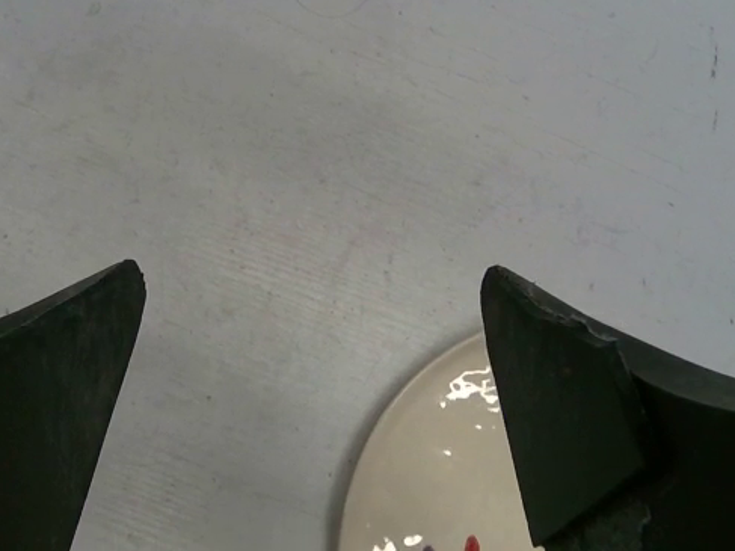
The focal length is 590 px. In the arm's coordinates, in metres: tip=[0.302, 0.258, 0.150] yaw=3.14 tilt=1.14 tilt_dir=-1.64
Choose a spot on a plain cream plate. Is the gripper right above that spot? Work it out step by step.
Plain cream plate: at (433, 480)
Where the gripper would land: (284, 317)
Error right in the image ≈ 0.072 m
Error up in the image ≈ -0.074 m
Image right, in the arm's axes = (cos(yaw), sin(yaw)) = (cos(3.14), sin(3.14)) = (-1.000, 0.002)
Image up, in the arm's axes = (-sin(yaw), cos(yaw)) = (-0.002, -1.000)
Move = error right × image right + error up × image up = 0.072 × (-1.000, 0.002) + (-0.074) × (-0.002, -1.000) = (-0.072, 0.074) m
Target = tip + move = (0.302, 0.258) + (-0.072, 0.074) = (0.230, 0.332) m
Length of the move = √((-0.072)² + 0.074²) = 0.103 m
Lined up (within 0.02 m)? 0.103 ≥ 0.02, so no
